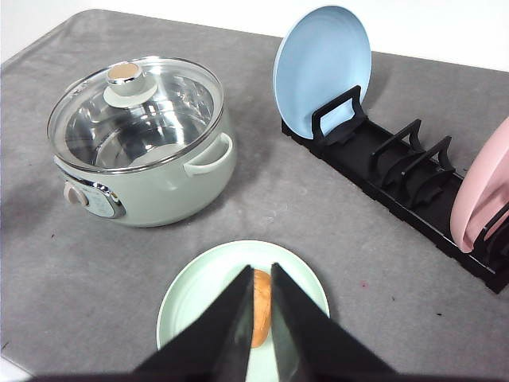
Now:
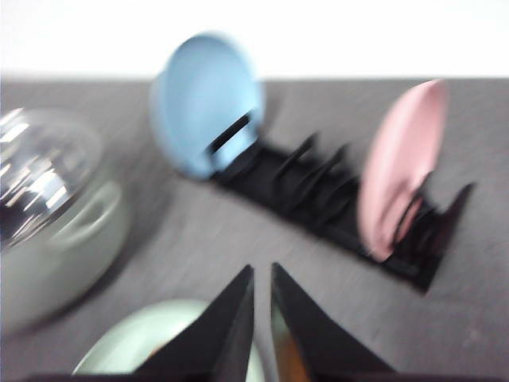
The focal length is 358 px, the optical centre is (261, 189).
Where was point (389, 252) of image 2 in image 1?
[472, 247]
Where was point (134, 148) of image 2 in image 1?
[244, 99]
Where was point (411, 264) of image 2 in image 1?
[490, 263]
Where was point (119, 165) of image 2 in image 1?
[229, 113]
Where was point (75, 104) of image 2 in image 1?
[197, 48]
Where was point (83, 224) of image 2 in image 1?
[207, 158]
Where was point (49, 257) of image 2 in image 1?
[178, 179]
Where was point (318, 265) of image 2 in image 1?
[397, 242]
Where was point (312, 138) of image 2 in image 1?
[416, 124]
